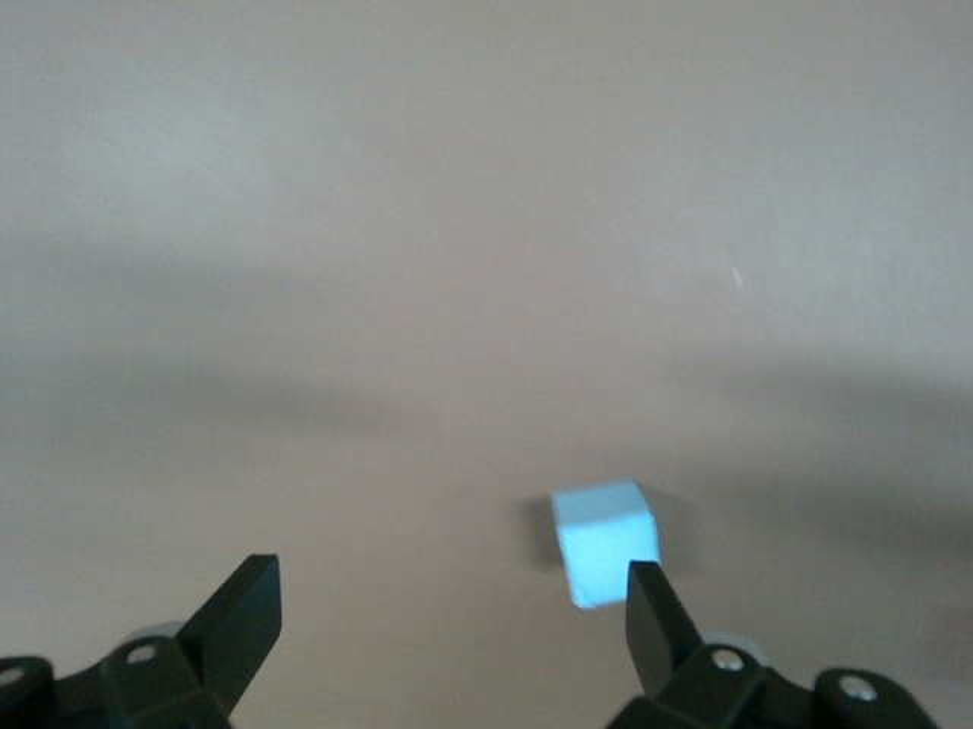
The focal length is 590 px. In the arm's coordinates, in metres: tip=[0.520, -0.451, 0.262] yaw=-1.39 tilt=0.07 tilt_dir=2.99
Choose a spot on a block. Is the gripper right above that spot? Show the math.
Block: at (607, 541)
Going straight down, the gripper lands at: (485, 403)
Gap right in the picture: about 0.079 m
Gap up in the picture: about -0.081 m
Picture right, in the arm's axes = (cos(yaw), sin(yaw)) = (cos(-1.39), sin(-1.39)) = (0.180, -0.984)
Picture up, in the arm's axes = (-sin(yaw), cos(yaw)) = (0.984, 0.180)
Move = gap right * picture right + gap up * picture up = 0.079 * (0.180, -0.984) + (-0.081) * (0.984, 0.180) = (-0.065, -0.092) m
Target = tip + move = (0.520, -0.451) + (-0.065, -0.092) = (0.455, -0.543) m
Distance to move = sqrt((-0.065)^2 + (-0.092)^2) = 0.113 m
Lined up (within 0.02 m)? 0.113 >= 0.02, so no
